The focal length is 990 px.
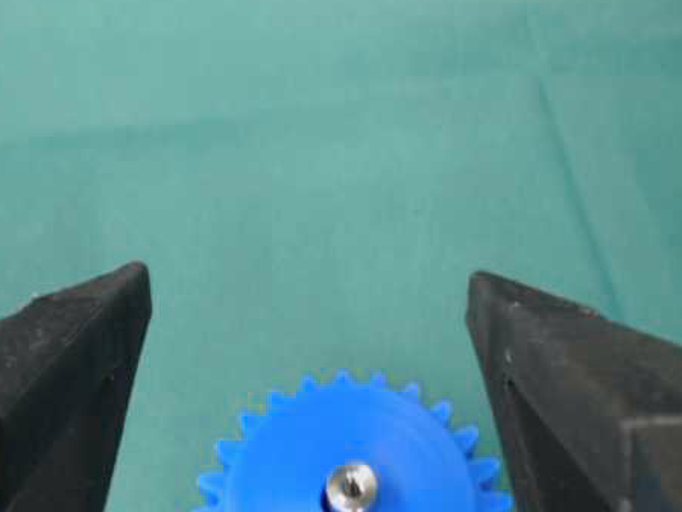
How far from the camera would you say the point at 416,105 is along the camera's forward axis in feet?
1.143

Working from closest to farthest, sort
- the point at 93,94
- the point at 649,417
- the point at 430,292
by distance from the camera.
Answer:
the point at 649,417
the point at 430,292
the point at 93,94

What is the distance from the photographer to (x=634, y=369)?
10.2cm

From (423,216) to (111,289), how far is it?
19.8cm

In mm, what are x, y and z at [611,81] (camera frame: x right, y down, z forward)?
(95, -62, 352)

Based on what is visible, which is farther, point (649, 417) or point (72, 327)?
point (72, 327)

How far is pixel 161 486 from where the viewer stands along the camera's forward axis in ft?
0.904

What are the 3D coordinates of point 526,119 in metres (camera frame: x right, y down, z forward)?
(0.064, -0.047, 0.343)

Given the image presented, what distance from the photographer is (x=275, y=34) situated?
36.9cm

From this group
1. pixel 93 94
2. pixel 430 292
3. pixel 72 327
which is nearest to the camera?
pixel 72 327

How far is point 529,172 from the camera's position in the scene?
331 millimetres

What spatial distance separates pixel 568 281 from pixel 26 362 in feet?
0.754

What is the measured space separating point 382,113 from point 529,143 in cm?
5.2

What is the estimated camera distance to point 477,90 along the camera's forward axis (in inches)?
13.83

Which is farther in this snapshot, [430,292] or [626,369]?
[430,292]

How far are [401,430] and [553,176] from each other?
0.128 m

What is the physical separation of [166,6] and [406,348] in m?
0.172

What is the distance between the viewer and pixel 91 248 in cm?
32.0

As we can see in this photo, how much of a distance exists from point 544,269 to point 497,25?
0.107m

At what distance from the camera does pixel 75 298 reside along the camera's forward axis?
12.8 centimetres

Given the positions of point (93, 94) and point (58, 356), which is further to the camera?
point (93, 94)

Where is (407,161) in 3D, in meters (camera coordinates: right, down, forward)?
(0.023, -0.032, 0.335)

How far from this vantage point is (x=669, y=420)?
0.090 m
